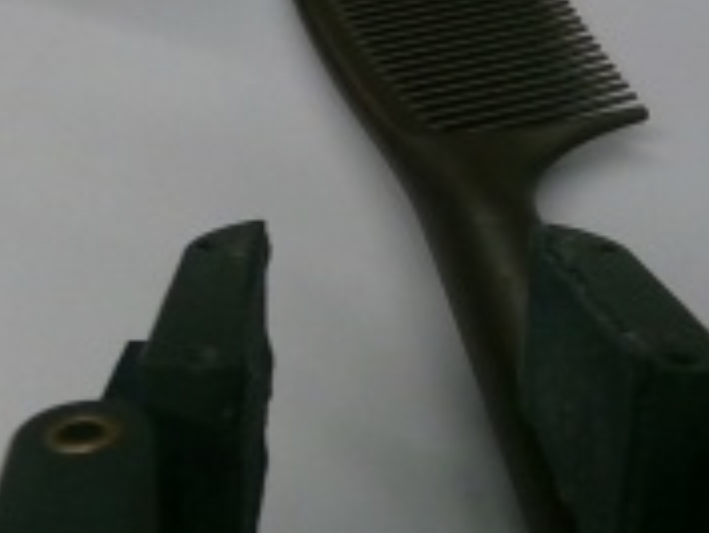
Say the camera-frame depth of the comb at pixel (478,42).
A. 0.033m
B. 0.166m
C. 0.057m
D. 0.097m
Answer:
B
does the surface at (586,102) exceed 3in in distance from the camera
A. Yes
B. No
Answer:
A
